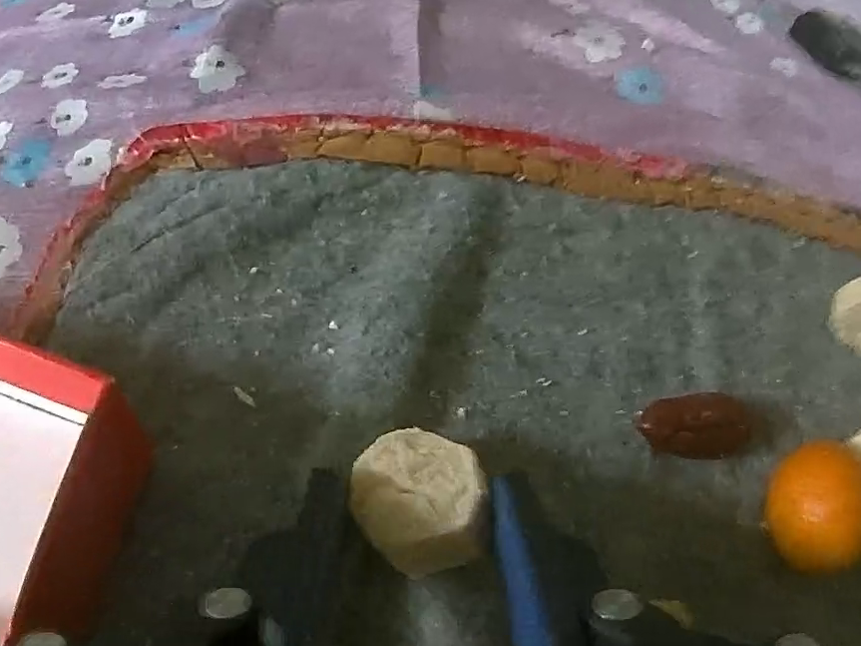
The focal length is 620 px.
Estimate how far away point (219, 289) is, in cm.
15.5
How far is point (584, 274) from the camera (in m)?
0.168
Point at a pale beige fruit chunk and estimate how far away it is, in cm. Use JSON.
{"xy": [415, 492], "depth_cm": 11.8}
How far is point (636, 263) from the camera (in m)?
0.172
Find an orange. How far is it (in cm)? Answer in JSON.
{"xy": [820, 514], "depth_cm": 11.2}
